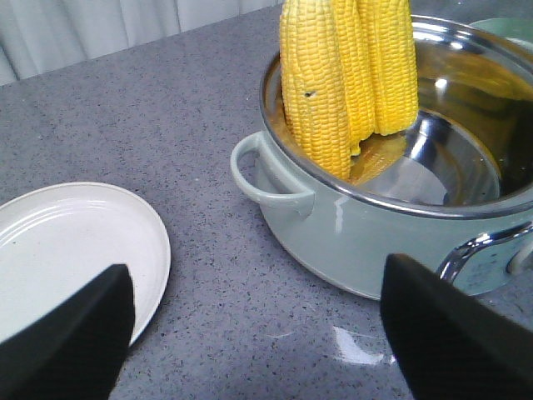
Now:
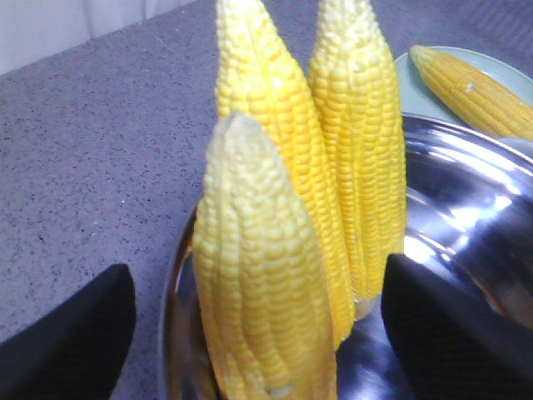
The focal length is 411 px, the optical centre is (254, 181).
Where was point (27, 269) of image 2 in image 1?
[192, 121]
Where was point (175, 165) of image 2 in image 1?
hidden
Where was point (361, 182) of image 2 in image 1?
[380, 35]
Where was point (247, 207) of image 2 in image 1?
out of view
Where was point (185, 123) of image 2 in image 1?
hidden
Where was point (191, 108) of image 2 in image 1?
hidden
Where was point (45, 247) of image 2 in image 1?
[203, 113]
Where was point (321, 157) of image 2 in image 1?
[352, 7]
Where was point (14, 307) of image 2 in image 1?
[183, 135]
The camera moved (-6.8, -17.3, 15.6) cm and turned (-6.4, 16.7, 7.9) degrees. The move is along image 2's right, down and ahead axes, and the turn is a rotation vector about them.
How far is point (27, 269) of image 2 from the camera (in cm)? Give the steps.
Match in image 1: (192, 121)
Lens distortion: small
Without the rotation = (192, 121) rotated by (6.4, -16.7, -7.9) degrees = (45, 84)
Parallax in y = 84 - 269 = -185 px
Pixels from centre = 84 - 181 = -97 px
Depth = (focal length * move down - pixels from centre * move ahead) / parallax = (411 * (-17.3) - (-97) * 15.6) / (-185) = (-7110.3 - (-1513.2)) / (-185) = -5597.1 / (-185) = 30.3 cm
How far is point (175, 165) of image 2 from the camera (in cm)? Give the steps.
Match in image 1: hidden, so can't triangulate
Depth: about 37.7 cm
